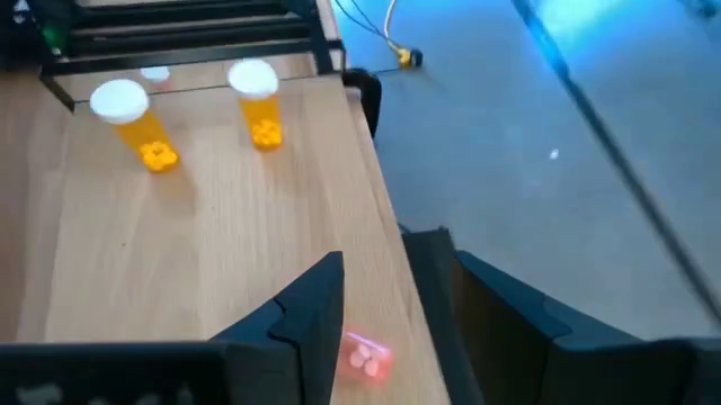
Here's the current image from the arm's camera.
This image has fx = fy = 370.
Is the separation between the white cap at (118, 99) and the tool tip below 20 inches? Reply YES or NO. -> YES.
